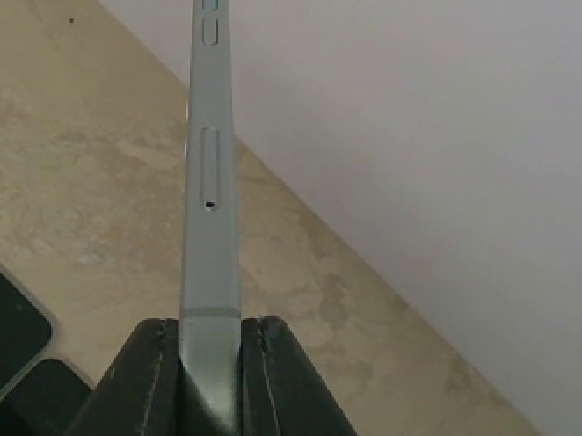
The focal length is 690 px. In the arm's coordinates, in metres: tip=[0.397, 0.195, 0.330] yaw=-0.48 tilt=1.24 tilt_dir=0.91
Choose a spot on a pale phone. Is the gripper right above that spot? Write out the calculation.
Pale phone: pixel (208, 122)
Where the gripper would land: (212, 357)
Offset right in the image ≈ -0.003 m
Offset up in the image ≈ 0.041 m
Image right, in the arm's axes = (cos(yaw), sin(yaw)) = (cos(-0.48), sin(-0.48)) = (0.887, -0.462)
Image up, in the arm's axes = (-sin(yaw), cos(yaw)) = (0.462, 0.887)
Move = offset right · image right + offset up · image up = -0.003 · (0.887, -0.462) + 0.041 · (0.462, 0.887) = (0.016, 0.038) m
Goal = tip + move = (0.397, 0.195) + (0.016, 0.038) = (0.413, 0.233) m
Length of the move = √(0.016² + 0.038²) = 0.041 m
Lined up (within 0.02 m)? 0.041 ≥ 0.02, so no
